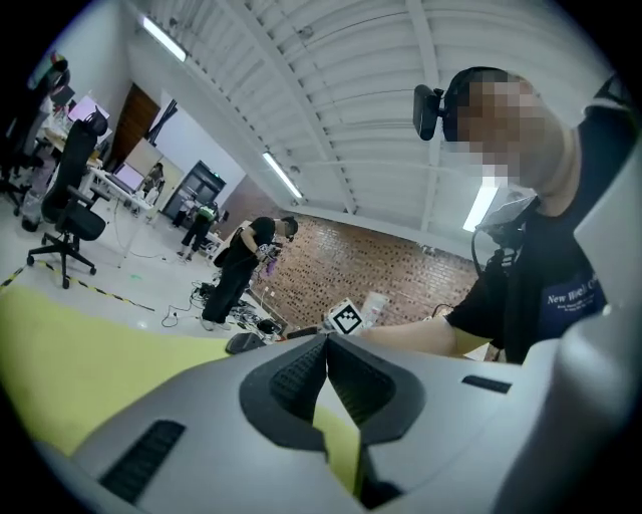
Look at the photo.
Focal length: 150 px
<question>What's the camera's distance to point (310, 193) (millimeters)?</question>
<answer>3696 mm</answer>
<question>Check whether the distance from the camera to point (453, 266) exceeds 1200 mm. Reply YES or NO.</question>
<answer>YES</answer>
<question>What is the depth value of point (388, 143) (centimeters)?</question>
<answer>158.2 cm</answer>
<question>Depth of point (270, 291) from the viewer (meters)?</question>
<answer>3.321 m</answer>
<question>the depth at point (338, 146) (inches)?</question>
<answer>79.2 in</answer>
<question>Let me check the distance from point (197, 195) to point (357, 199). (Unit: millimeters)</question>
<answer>7636 mm</answer>
